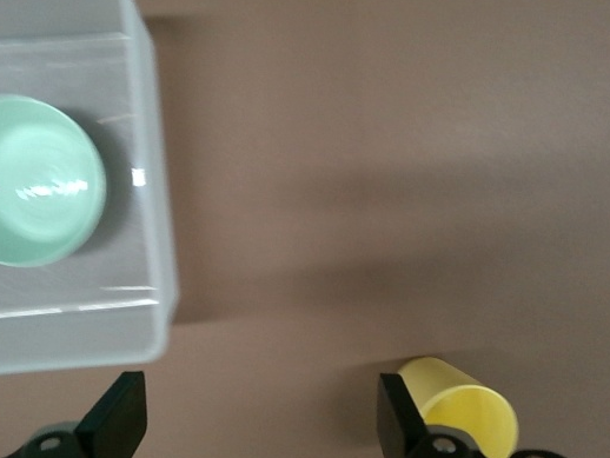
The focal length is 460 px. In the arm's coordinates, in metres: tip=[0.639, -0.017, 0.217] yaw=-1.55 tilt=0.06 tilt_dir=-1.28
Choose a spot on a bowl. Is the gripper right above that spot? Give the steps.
Bowl: pixel (15, 174)
Where the gripper would land: (263, 289)
Offset right in the picture ≈ -0.194 m
Offset up in the picture ≈ 0.098 m
Picture right, in the arm's axes = (cos(yaw), sin(yaw)) = (cos(-1.55), sin(-1.55)) = (0.021, -1.000)
Picture up, in the arm's axes = (-sin(yaw), cos(yaw)) = (1.000, 0.021)
Move = offset right × picture right + offset up × picture up = -0.194 × (0.021, -1.000) + 0.098 × (1.000, 0.021) = (0.094, 0.196) m
Target = tip + move = (0.639, -0.017) + (0.094, 0.196) = (0.733, 0.179) m
Distance to move = √(0.094² + 0.196²) = 0.217 m
Lined up (within 0.02 m)? 0.217 ≥ 0.02, so no
